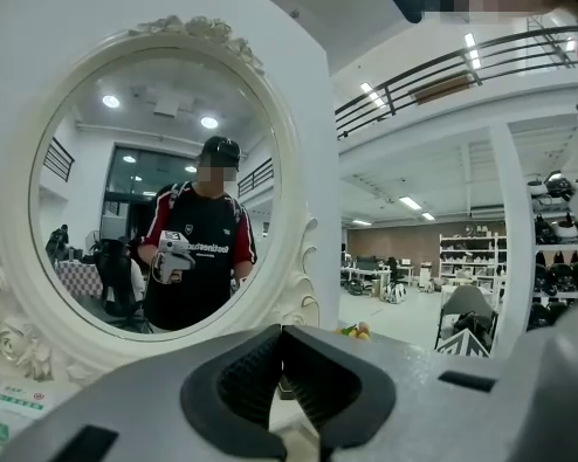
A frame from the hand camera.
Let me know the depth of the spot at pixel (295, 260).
That's 0.345 metres.
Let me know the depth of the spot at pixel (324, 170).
That's 0.482 metres.
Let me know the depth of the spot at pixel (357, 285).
That's 5.035 metres.
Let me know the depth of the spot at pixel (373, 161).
That's 2.483 metres.
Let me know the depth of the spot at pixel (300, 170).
That's 0.380 metres.
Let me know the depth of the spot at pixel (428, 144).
That's 1.758 metres.
